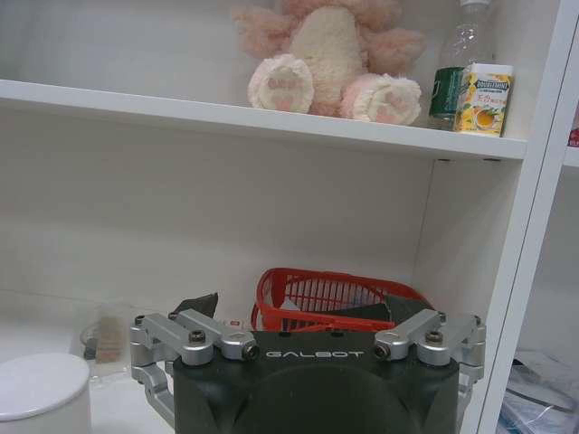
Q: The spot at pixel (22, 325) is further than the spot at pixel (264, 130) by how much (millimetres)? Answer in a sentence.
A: The offset in depth of the spot at pixel (22, 325) relative to the spot at pixel (264, 130) is 175 mm.
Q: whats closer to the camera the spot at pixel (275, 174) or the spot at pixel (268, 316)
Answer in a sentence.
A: Of the spot at pixel (275, 174) and the spot at pixel (268, 316), the one in front from the camera's view is the spot at pixel (268, 316).
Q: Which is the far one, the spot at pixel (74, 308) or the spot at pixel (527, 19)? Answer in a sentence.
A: Comparing how far the spot at pixel (74, 308) and the spot at pixel (527, 19) are from the camera, the farther is the spot at pixel (74, 308).
